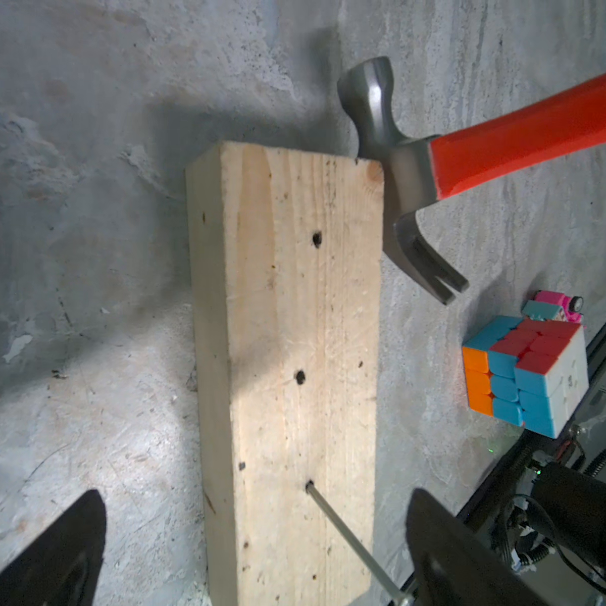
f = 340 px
1. How much does the wrist need to advance for the fingertips to be even with the wooden block at (280, 314)? No need to be exact. Answer in a sentence.
That'd be 54 mm.
2. Question for the scene: gripper goes 9 mm ahead in its facing direction — is the nail at (348, 536) still beyond it? True or false?
true
3. How far do I shift left or right to line up with the wooden block at (280, 314)? No need to be exact. Tell me briefly.
Just about 10 mm to the right.
